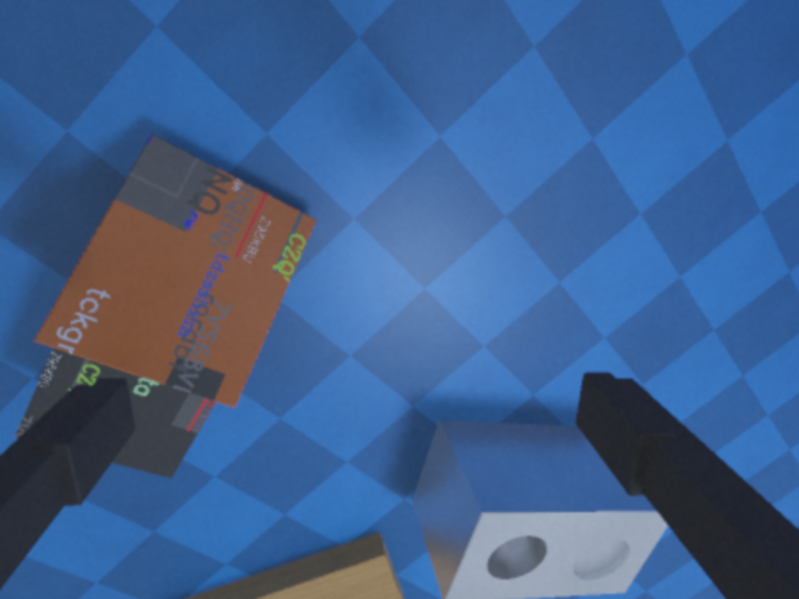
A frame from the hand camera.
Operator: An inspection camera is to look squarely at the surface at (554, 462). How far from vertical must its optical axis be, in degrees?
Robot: about 90°
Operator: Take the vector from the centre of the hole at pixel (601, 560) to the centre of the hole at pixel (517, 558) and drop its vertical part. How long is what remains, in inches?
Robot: about 1.8 in
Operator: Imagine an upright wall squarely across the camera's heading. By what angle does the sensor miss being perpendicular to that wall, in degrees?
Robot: about 31°
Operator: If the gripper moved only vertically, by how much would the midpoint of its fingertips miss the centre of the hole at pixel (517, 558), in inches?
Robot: about 5.8 in
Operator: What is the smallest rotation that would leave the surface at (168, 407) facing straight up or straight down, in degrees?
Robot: about 0°
